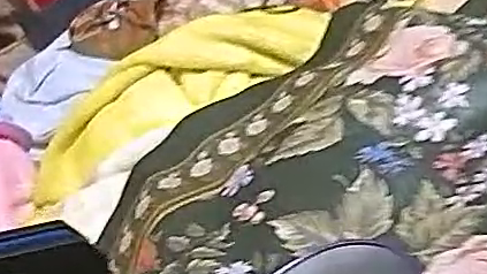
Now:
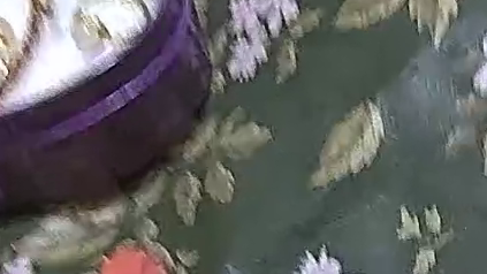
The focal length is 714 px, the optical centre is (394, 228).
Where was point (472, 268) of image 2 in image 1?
out of view
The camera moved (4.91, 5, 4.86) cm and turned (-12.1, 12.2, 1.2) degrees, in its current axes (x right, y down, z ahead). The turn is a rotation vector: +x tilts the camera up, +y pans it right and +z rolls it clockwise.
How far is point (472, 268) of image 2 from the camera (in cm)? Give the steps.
Match in image 1: out of view, so can't triangulate
Depth ≈ 13.9 cm
